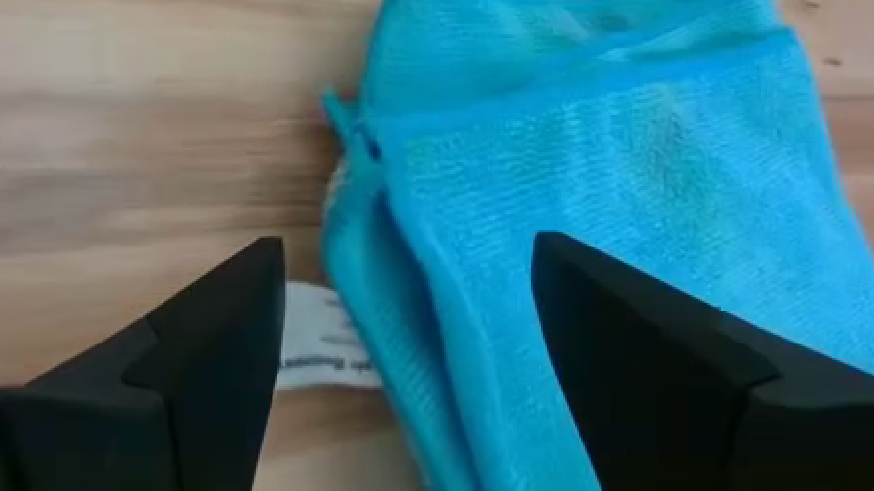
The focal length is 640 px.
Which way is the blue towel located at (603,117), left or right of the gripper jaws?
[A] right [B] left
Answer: [A] right
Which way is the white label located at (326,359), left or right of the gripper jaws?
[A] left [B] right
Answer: [A] left
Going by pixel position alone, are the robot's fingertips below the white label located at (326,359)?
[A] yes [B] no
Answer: [B] no
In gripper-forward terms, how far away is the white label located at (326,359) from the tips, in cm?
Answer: 1.1 cm
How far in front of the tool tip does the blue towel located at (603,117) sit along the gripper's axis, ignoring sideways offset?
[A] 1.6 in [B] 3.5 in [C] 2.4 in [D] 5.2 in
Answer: [C] 2.4 in
